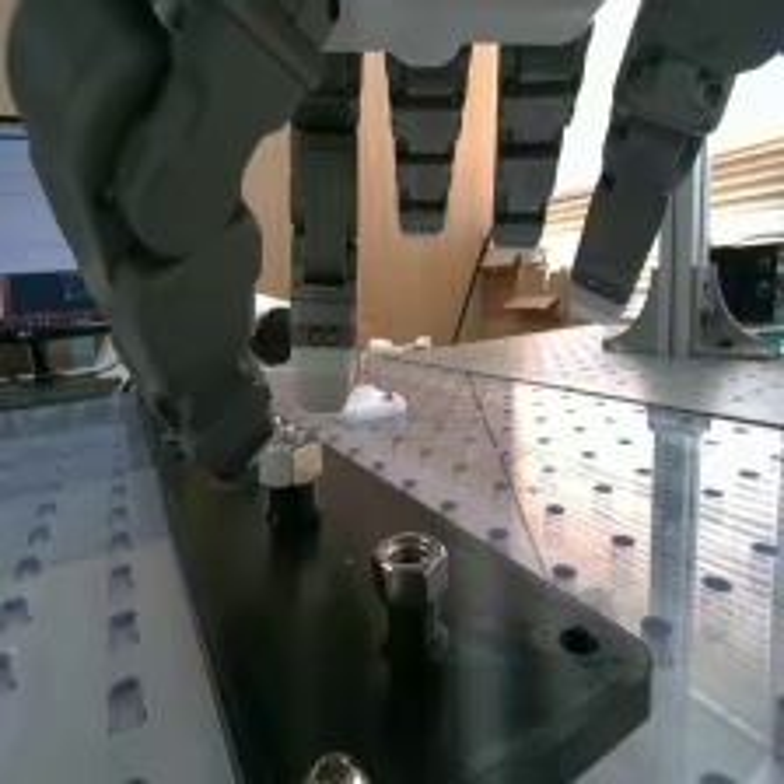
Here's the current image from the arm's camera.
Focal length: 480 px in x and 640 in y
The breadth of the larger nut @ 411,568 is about 1.3 cm.
